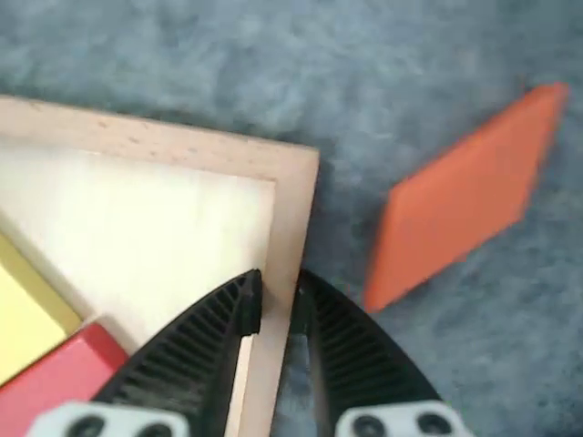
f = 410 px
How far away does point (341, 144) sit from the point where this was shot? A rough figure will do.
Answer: 11 centimetres
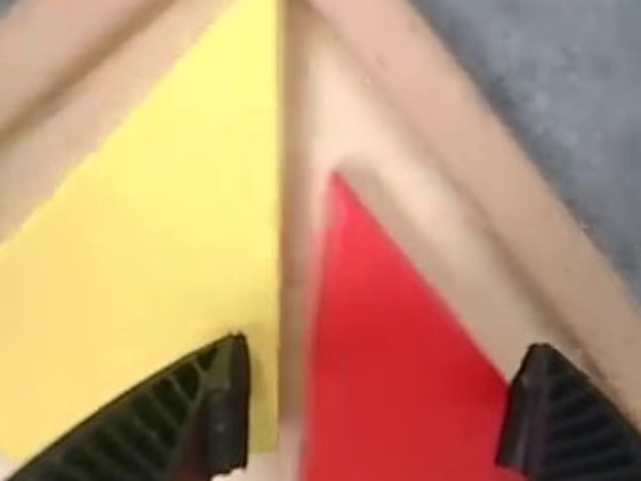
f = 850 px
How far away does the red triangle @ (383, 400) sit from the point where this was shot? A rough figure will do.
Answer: 14 centimetres
